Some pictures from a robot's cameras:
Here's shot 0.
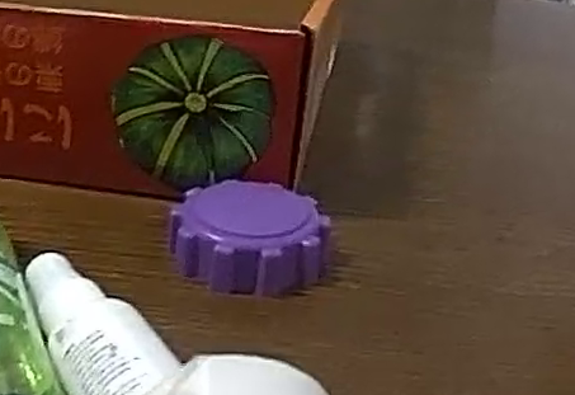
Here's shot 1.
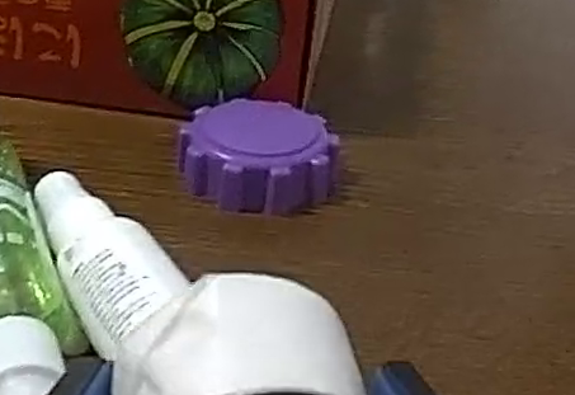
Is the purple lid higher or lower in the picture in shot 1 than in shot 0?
higher
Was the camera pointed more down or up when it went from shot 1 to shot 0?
up
